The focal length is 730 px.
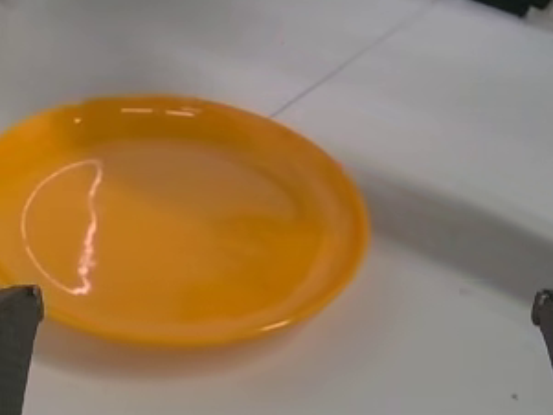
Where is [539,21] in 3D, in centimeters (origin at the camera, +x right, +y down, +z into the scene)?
(10.5, -7.5, 30.5)

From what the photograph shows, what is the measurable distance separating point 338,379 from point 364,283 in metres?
0.064

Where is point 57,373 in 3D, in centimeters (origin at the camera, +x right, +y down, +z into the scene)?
(-8.3, 6.4, 26.9)

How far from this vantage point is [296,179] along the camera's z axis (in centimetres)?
38.9

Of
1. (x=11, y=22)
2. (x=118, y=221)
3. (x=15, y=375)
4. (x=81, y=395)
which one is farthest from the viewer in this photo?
(x=11, y=22)

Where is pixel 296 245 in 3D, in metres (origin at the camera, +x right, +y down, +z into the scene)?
(0.009, 0.018, 0.350)

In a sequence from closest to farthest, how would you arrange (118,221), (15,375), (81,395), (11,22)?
(15,375) < (81,395) < (118,221) < (11,22)

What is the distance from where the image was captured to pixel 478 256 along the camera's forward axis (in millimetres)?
378

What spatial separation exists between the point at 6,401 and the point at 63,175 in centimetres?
29.2

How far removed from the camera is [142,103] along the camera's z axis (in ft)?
1.319

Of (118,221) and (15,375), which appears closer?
(15,375)

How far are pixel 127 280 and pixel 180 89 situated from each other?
19.1 centimetres

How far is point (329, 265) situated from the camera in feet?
1.098

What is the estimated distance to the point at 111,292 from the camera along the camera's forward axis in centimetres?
30.2

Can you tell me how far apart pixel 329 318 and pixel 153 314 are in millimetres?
78

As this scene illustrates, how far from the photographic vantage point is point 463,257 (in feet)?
1.228

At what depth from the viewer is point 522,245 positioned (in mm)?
392

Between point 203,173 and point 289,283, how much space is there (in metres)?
0.091

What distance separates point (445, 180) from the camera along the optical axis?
43.1 centimetres

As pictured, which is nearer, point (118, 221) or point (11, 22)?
point (118, 221)

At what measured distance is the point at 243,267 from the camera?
13.02 inches

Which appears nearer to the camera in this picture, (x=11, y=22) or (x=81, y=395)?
(x=81, y=395)

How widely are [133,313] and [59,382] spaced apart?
43mm
